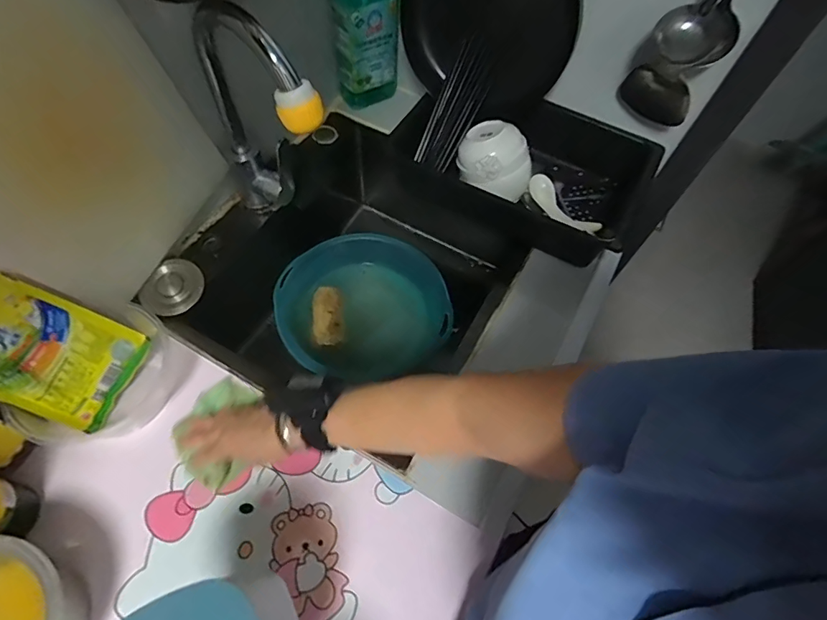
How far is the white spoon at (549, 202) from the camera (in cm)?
71.3
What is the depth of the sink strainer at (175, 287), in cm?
62.3
